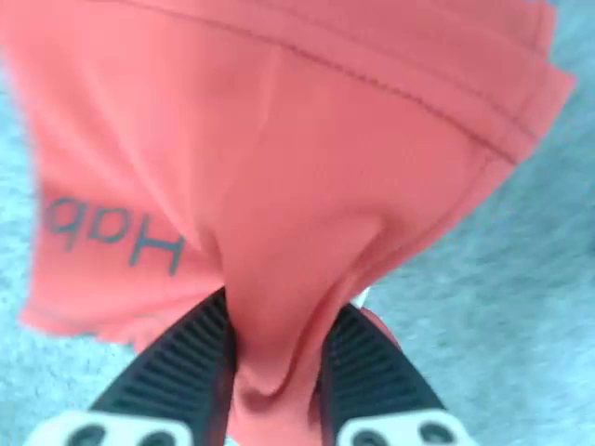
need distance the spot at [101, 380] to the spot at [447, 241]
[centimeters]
Straight line: 19.2 cm.

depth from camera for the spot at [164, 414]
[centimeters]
About 7.9 cm from the camera.

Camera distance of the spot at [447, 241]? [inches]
About 6.9 in.

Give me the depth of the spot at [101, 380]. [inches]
It's about 8.9 in away.

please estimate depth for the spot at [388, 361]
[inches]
About 3.8 in from the camera.

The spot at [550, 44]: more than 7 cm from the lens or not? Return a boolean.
True

